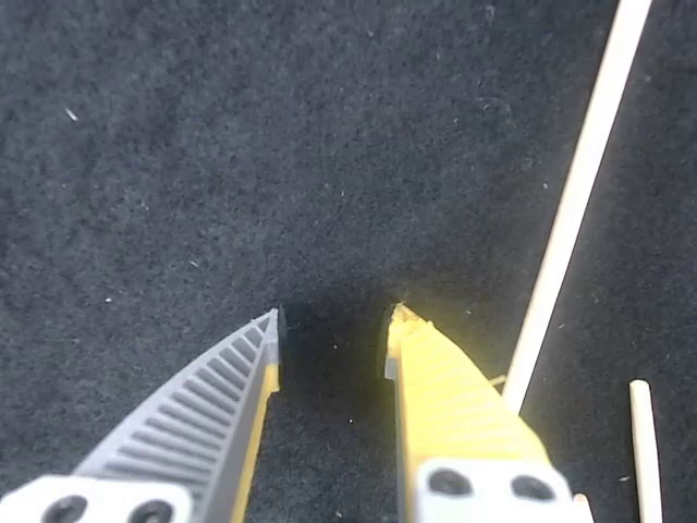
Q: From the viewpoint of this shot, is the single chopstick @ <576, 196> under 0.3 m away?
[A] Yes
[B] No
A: A
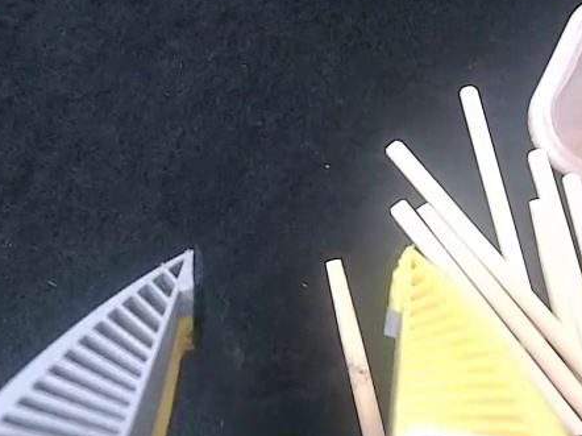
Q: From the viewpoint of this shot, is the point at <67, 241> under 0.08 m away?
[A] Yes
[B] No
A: B
